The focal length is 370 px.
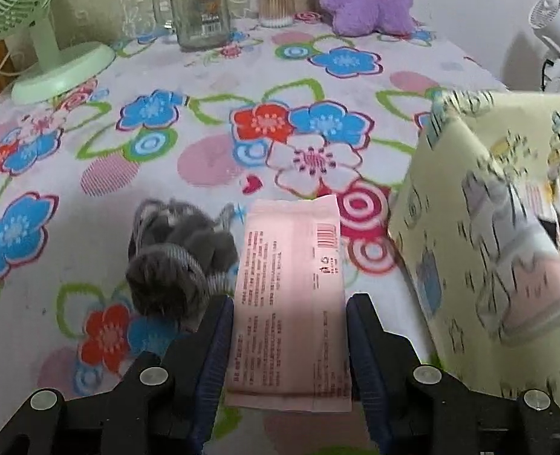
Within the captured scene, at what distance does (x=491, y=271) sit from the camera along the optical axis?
0.10 m

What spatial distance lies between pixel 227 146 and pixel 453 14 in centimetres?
58.8

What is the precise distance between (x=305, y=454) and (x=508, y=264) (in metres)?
0.11

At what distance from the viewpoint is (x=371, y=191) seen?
243 mm

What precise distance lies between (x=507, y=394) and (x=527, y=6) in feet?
2.74

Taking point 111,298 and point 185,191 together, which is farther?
point 185,191

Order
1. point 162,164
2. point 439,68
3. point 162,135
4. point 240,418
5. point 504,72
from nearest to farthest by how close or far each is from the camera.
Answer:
point 240,418 < point 162,164 < point 162,135 < point 439,68 < point 504,72

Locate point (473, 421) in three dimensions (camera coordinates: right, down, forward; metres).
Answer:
(0.039, 0.040, 0.061)

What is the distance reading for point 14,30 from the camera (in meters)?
0.32

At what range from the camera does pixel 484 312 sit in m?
0.10

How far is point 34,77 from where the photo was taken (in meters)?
0.42

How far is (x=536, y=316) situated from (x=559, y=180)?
4.99 inches

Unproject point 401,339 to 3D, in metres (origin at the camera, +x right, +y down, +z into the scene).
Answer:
(0.033, 0.031, 0.095)

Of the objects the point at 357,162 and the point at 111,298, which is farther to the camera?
the point at 357,162

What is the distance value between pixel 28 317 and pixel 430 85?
1.342 ft

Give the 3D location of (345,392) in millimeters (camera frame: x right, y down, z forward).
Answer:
(19, 50, 104)

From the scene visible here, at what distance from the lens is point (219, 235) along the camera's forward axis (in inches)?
7.58

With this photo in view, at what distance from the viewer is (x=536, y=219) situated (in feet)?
0.28

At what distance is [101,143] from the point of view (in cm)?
31.0

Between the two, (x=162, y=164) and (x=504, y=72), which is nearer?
(x=162, y=164)

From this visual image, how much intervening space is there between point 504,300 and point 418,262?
69mm

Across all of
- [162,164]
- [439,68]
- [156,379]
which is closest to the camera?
[156,379]

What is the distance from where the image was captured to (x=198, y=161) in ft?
0.92
